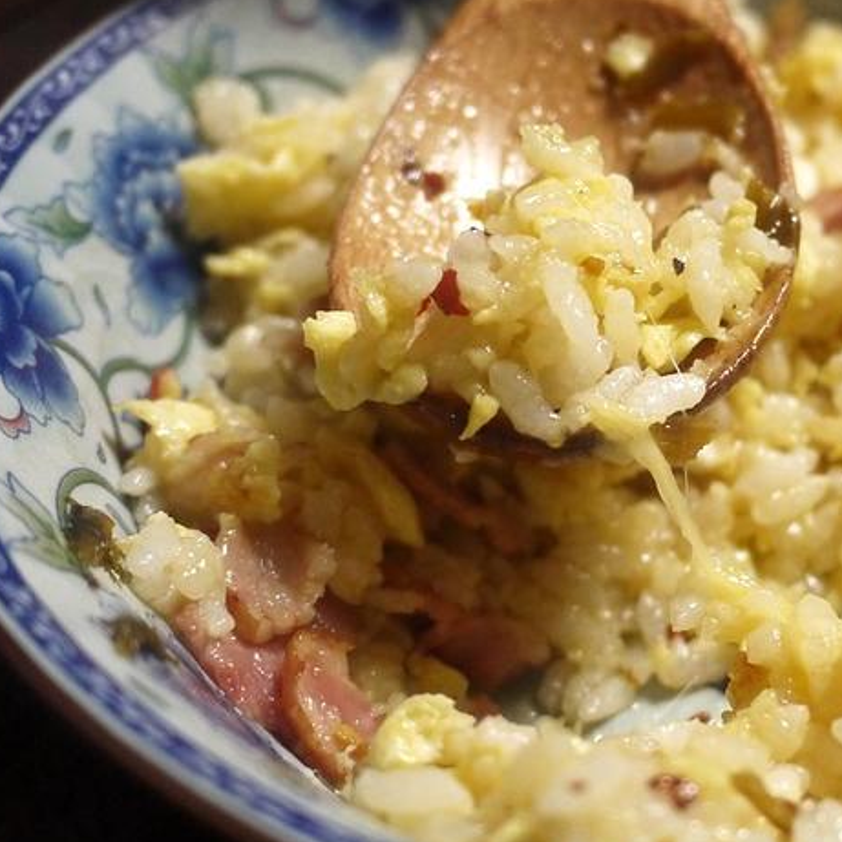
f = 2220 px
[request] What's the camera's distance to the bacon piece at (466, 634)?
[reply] 22.7 cm
